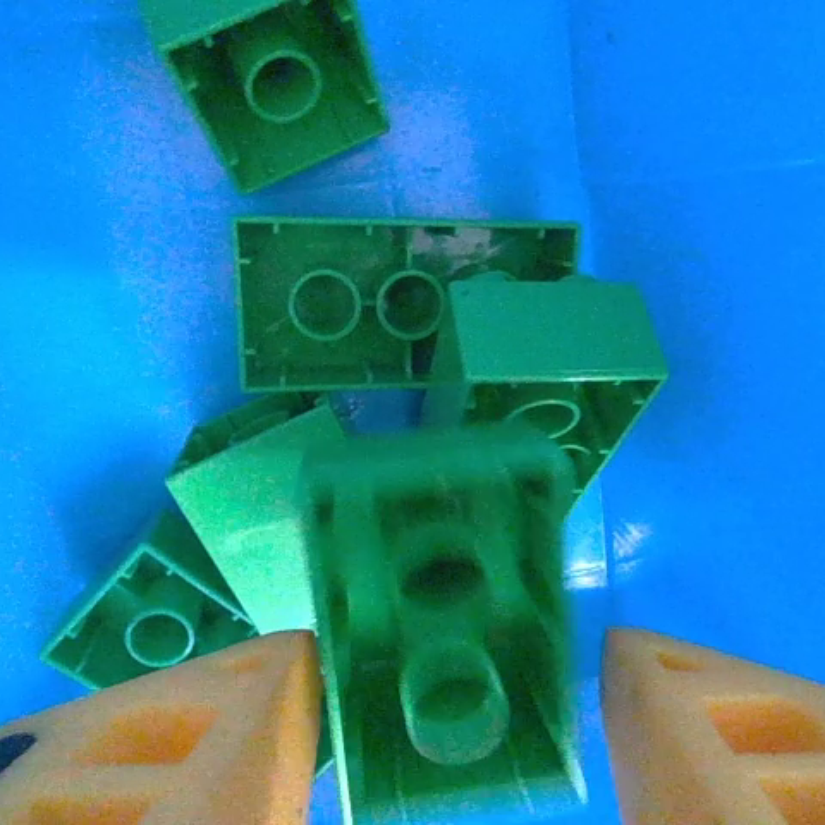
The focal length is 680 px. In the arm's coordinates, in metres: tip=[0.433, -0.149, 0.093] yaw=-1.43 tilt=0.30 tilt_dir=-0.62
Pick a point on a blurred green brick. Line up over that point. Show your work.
Blurred green brick: pixel (444, 619)
Spot straight below the gripper: (457, 667)
Error right in the image ≈ -0.004 m
Error up in the image ≈ 0.014 m
Image right, in the arm's axes = (cos(yaw), sin(yaw)) = (cos(-1.43), sin(-1.43)) = (0.140, -0.990)
Image up, in the arm's axes = (-sin(yaw), cos(yaw)) = (0.990, 0.140)
Move = error right × image right + error up × image up = -0.004 × (0.140, -0.990) + 0.014 × (0.990, 0.140) = (0.013, 0.006) m
Goal = tip + move = (0.433, -0.149) + (0.013, 0.006) = (0.446, -0.143) m
Distance to move = √(0.013² + 0.006²) = 0.014 m
Lined up to begin with (within 0.02 m)? 0.014 < 0.02, so yes
